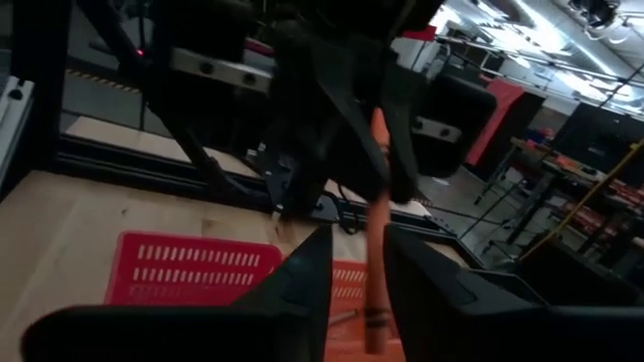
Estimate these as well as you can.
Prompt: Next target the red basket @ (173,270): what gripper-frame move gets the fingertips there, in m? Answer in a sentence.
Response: Move the gripper 0.161 m left, 0.139 m down and 0.173 m forward.

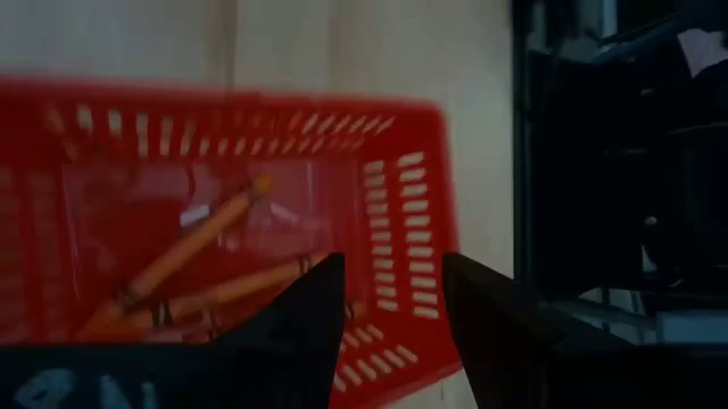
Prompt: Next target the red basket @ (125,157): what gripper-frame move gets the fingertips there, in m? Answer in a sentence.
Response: Move the gripper 0.103 m left, 0.026 m up and 0.042 m forward.

